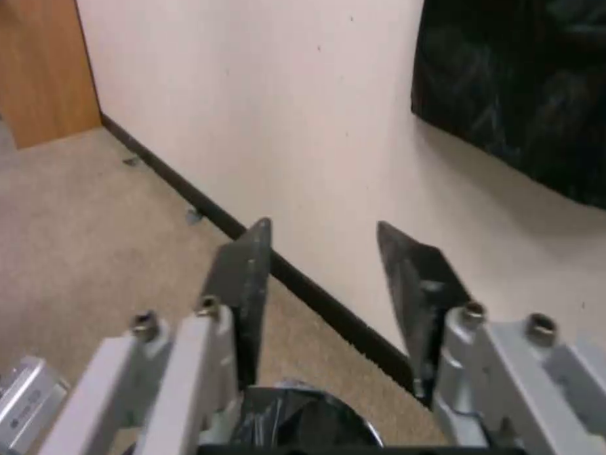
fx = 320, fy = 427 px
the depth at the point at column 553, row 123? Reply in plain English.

The estimated depth of the point at column 553, row 123 from the camera is 30.9 cm.

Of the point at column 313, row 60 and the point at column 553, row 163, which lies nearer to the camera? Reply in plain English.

Comparing the point at column 313, row 60 and the point at column 553, row 163, the smaller distance from the camera belongs to the point at column 553, row 163.

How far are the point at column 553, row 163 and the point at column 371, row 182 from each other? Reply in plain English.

A straight line from the point at column 553, row 163 to the point at column 371, row 182 would be 26.8 cm long.

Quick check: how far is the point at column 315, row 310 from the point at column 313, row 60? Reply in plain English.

The straight-line distance between the point at column 315, row 310 and the point at column 313, row 60 is 40.2 cm.

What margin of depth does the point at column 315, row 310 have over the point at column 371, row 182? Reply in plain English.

Relative to the point at column 371, row 182, the point at column 315, row 310 is further back by 18.0 cm.

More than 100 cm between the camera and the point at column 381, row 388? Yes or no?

No

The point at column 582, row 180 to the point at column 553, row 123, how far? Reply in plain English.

Measured in 3D, the distance from the point at column 582, row 180 to the point at column 553, row 123 is 5.2 cm.

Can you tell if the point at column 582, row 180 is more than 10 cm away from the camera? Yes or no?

Yes

